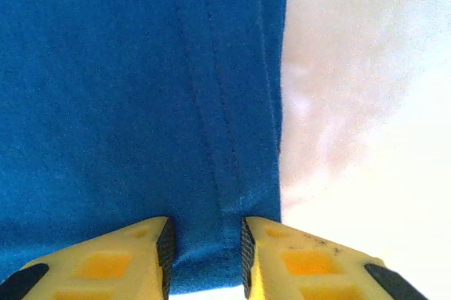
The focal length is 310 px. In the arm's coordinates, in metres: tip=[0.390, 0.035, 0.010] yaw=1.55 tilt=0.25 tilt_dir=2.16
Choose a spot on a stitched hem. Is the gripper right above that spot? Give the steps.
Stitched hem: at (226, 120)
Spot straight below the gripper: (205, 227)
Gap right in the image ≈ 0.005 m
Gap up in the image ≈ 0.035 m
Image right, in the arm's axes = (cos(yaw), sin(yaw)) = (cos(1.55), sin(1.55)) = (0.021, 1.000)
Image up, in the arm's axes = (-sin(yaw), cos(yaw)) = (-1.000, 0.021)
Move = gap right × image right + gap up × image up = 0.005 × (0.021, 1.000) + 0.035 × (-1.000, 0.021) = (-0.035, 0.006) m
New position = tip + move = (0.390, 0.035) + (-0.035, 0.006) = (0.355, 0.041) m
Length of the move = √((-0.035)² + 0.006²) = 0.036 m
Lined up (within 0.02 m)? 0.036 ≥ 0.02, so no
